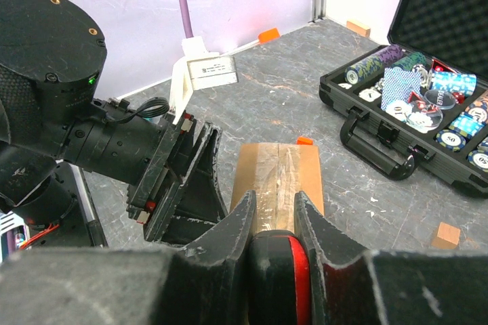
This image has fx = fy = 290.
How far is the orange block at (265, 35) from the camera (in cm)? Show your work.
Real size ≈ 5.8 cm
Opposite edges: (258, 39), (278, 31)
Apparent size = √((278 - 258)² + (39 - 31)²) = 22 px
Distance from the camera = focal length × real size / apparent size = 290 × 5.8 / 22 = 76.5 cm
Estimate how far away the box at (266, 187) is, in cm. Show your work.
Real size ≈ 9.5 cm
Opposite edges: (233, 189), (321, 185)
Apparent size = √((321 - 233)² + (189 - 185)²) = 88 px
Distance from the camera = focal length × real size / apparent size = 290 × 9.5 / 88 = 31.3 cm
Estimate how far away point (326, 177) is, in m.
0.470
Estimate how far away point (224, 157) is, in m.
0.506
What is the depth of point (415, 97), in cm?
49.0
